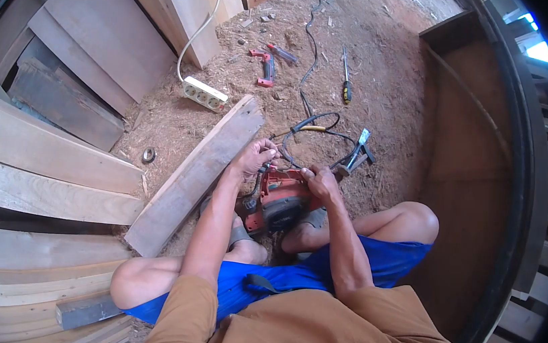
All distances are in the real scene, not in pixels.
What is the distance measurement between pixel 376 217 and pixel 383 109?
57.6cm

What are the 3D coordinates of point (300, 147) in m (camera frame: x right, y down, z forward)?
(0.091, -0.080, 0.701)

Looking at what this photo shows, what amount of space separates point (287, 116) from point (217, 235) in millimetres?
467

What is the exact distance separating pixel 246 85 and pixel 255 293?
0.627 meters

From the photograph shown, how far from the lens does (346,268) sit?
1.214ft

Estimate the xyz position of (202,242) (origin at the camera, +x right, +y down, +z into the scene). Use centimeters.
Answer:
(-13.9, 13.9, 37.0)

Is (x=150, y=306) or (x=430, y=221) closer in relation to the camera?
(x=150, y=306)

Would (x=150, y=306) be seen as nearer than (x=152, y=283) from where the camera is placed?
Yes

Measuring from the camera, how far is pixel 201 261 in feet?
1.139

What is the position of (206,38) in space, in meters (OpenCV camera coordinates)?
(-0.207, -0.432, 0.542)

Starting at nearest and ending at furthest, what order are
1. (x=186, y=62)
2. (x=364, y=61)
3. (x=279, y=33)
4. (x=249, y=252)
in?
(x=249, y=252), (x=186, y=62), (x=279, y=33), (x=364, y=61)

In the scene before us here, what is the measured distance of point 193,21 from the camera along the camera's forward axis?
46.6 centimetres

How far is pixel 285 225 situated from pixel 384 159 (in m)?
0.515

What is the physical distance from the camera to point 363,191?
0.748 meters

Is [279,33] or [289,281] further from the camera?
[279,33]

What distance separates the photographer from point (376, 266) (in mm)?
378

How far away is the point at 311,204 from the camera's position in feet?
1.839

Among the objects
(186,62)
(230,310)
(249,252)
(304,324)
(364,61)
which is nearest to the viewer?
(304,324)

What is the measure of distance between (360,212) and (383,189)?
0.487 ft

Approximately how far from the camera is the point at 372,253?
38.0 cm

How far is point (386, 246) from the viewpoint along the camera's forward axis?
37.3 cm

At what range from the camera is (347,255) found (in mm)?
382

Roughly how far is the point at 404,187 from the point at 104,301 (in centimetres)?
118.8
